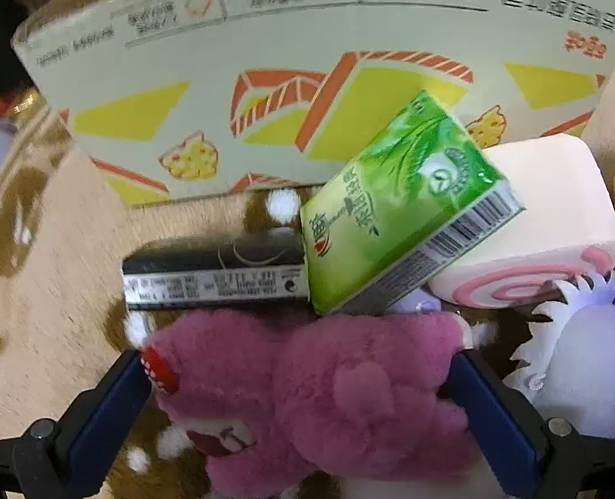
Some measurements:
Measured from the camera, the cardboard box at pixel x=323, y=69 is 0.11m away.
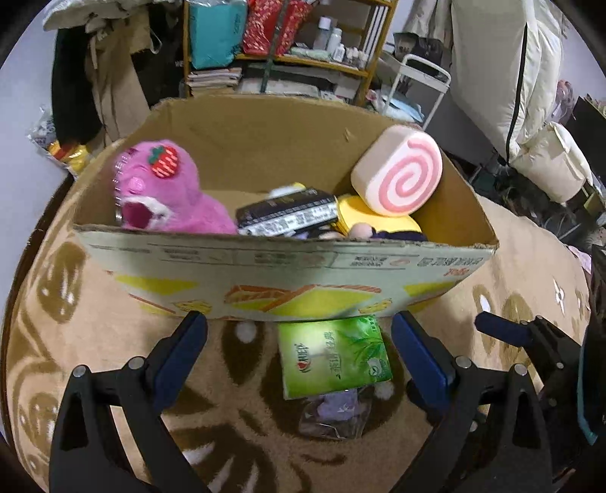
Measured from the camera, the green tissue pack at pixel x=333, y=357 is 0.14m away.
